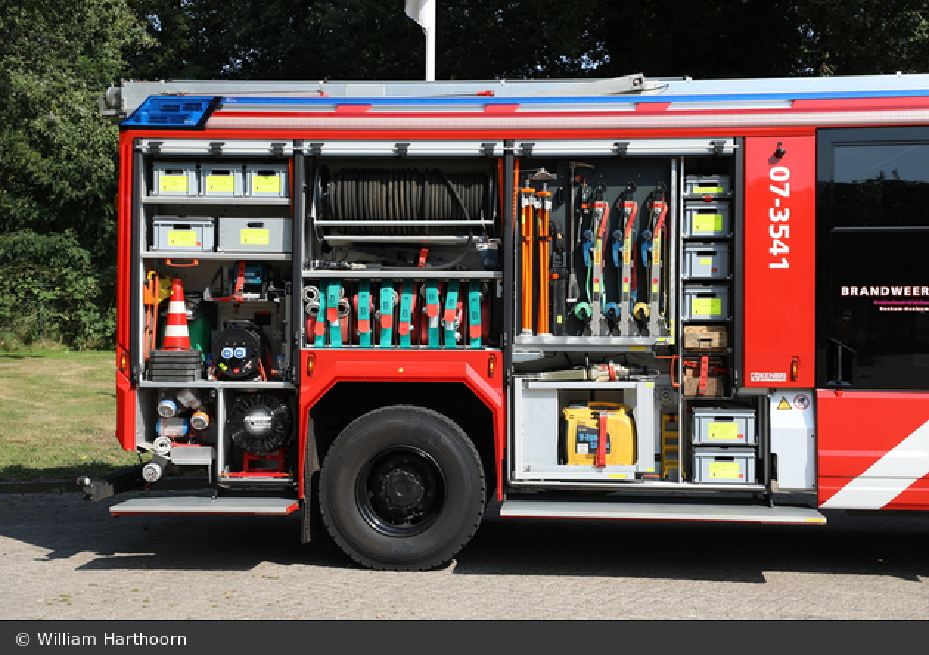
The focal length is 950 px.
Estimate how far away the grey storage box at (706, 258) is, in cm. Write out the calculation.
Edge pixels: (683, 260), (729, 260)
Real span ~ 31.5 cm
Apparent span = 729 - 683 = 46 px
Depth = focal length * real span / apparent span = 950 * 31.5 / 46 = 650.5 cm
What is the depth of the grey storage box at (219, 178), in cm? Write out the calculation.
Edge pixels: (200, 180), (243, 180)
Real span ~ 30.7 cm
Apparent span = 243 - 200 = 43 px
Depth = focal length * real span / apparent span = 950 * 30.7 / 43 = 678.3 cm
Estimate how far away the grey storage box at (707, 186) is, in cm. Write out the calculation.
Edge pixels: (684, 185), (730, 185)
Real span ~ 31.0 cm
Apparent span = 730 - 684 = 46 px
Depth = focal length * real span / apparent span = 950 * 31.0 / 46 = 640.2 cm
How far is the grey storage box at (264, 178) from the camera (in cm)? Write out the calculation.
Edge pixels: (245, 179), (288, 179)
Real span ~ 29.7 cm
Apparent span = 288 - 245 = 43 px
Depth = focal length * real span / apparent span = 950 * 29.7 / 43 = 656.2 cm
